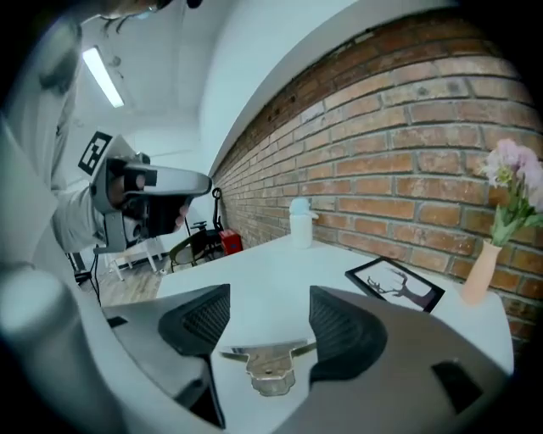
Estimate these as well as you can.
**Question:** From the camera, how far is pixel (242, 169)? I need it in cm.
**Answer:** 104.0 cm.

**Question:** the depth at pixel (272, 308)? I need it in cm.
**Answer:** About 23.1 cm from the camera.

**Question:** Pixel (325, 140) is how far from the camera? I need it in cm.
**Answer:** I'd estimate 38.1 cm.

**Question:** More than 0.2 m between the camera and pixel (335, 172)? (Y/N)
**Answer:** Y

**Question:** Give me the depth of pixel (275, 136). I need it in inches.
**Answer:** 23.3 in or so.

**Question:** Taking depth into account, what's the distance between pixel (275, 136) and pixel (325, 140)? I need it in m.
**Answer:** About 0.310 m, straight-line.

